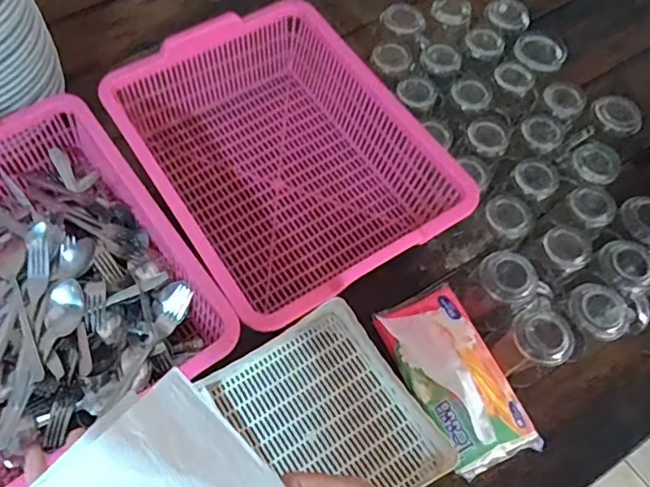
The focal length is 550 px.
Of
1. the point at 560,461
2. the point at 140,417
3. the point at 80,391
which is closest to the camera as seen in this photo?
the point at 140,417

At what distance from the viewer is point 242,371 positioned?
61.8cm

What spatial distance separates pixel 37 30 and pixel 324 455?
2.102 ft

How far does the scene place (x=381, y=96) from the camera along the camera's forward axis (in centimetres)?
69.7

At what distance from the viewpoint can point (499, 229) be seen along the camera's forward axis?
0.643 meters

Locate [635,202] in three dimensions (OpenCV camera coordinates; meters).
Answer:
(0.367, -0.048, 0.691)

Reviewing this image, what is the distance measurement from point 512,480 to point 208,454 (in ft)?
1.380

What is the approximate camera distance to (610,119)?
0.740m

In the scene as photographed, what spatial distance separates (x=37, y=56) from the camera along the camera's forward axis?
69.7cm

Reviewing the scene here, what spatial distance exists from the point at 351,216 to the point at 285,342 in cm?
19.3

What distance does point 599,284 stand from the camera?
0.649 meters

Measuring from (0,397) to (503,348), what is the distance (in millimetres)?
560

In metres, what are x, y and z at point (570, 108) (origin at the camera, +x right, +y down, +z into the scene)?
(0.314, -0.174, 0.743)

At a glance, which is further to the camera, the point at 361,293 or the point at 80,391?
the point at 361,293

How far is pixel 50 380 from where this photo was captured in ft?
1.758

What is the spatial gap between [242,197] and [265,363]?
228mm

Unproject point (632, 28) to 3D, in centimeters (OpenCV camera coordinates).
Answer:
(51.9, -36.6, 99.3)

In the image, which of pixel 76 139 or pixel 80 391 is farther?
pixel 76 139

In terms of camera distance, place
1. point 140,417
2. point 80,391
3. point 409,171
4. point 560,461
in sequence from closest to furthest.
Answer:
point 140,417 → point 80,391 → point 560,461 → point 409,171

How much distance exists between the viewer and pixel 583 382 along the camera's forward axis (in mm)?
665

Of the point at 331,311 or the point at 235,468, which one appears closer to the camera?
the point at 235,468

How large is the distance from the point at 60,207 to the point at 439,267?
1.574ft

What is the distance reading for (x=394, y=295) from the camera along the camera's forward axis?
0.692 meters
